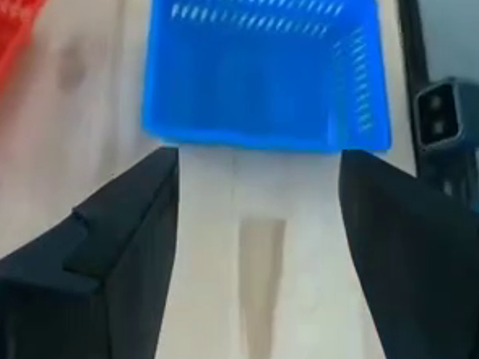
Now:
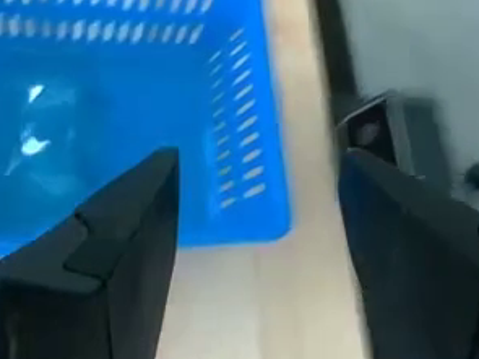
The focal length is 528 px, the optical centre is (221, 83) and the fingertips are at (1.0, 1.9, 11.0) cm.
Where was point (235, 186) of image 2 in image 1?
[350, 124]
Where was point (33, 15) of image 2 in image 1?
[227, 9]
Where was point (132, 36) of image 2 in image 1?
[284, 27]
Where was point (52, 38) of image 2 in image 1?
[235, 23]
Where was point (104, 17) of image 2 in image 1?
[271, 13]
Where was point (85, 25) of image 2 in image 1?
[257, 18]
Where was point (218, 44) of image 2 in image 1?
[339, 37]
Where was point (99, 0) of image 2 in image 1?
[273, 3]
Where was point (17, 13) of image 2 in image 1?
[217, 7]
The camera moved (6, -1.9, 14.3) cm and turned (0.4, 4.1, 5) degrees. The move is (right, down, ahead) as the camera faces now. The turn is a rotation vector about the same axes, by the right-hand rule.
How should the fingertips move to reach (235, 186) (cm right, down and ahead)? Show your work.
Same point in image 1: (350, 124)
Lens distortion: small
With the camera's turn undone = (350, 124) rotated by (-0.4, -4.1, -5) degrees = (314, 117)
Shift in x = 314 - 235 = 79 px
Pixels from centre = 314 - 221 = 93 px
Depth = (focal length · move right - pixels from centre · move ahead) / shift = (528 · 6 - 93 · 14.3) / 79 = (3168 - 1329.9) / 79 = 1838.1 / 79 = 23.3 cm
Right of the camera = (x - centre x) · depth / focal length = (235 - 221) · 23.3 / 528 = 0.6 cm
Down from the camera = (y - centre y) · depth / focal length = (186 - 83) · 23.3 / 528 = 4.5 cm
Offset = (right, down, depth) - fingertips = (0.6, 4.5, 23.3) - (1.0, 1.9, 11.0) = (-0.4, 2.6, 12.3) cm
Between the fingers? no
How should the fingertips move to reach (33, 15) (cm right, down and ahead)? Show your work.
Same point in image 1: (227, 9)
Lens distortion: small
With the camera's turn undone = (227, 9) rotated by (-0.4, -4.1, -5) degrees = (183, 14)
Shift in x = 183 - 33 = 150 px
Pixels from centre = 183 - 221 = -38 px
Depth = (focal length · move right - pixels from centre · move ahead) / shift = (528 · 6 - (-38) · 14.3) / 150 = (3168 - (-543.4)) / 150 = 3711.4 / 150 = 24.7 cm
Right of the camera = (x - centre x) · depth / focal length = (33 - 221) · 24.7 / 528 = -8.8 cm
Down from the camera = (y - centre y) · depth / focal length = (15 - 83) · 24.7 / 528 = -3.2 cm
Offset = (right, down, depth) - fingertips = (-8.8, -3.2, 24.7) - (1.0, 1.9, 11.0) = (-9.8, -5.1, 13.7) cm
Between the fingers? no
